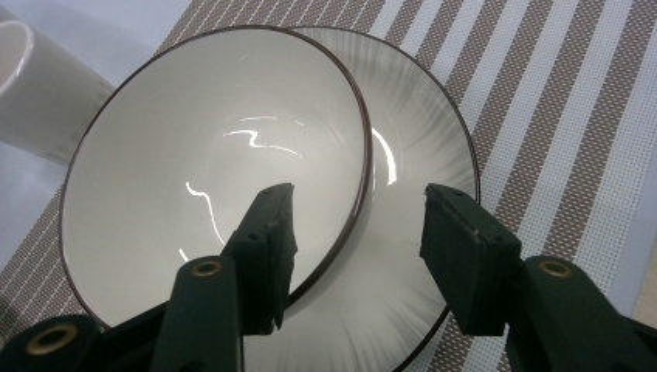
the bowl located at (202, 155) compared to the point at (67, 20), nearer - The bowl located at (202, 155).
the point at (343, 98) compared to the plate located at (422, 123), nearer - The point at (343, 98).
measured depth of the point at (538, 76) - 16.9cm.
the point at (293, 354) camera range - 14.4cm.
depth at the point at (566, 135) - 15.6cm.
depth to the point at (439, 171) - 14.8cm.
